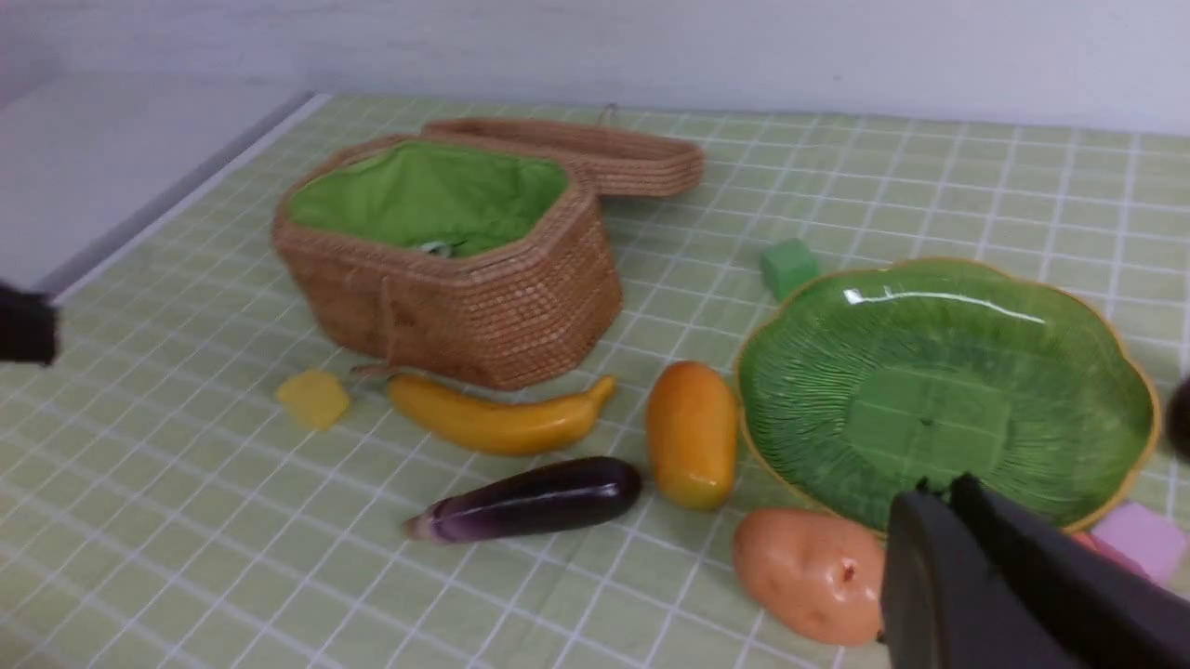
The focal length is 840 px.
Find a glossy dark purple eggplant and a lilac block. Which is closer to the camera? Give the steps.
Glossy dark purple eggplant: pixel (568, 495), depth ~ 52.7 cm
Lilac block: pixel (1134, 531), depth ~ 45.1 cm
Comparison: 45.1 < 52.7
Closer to the camera: lilac block
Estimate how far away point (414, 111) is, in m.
1.106
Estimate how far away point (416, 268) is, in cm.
60.2
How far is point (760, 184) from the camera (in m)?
0.818
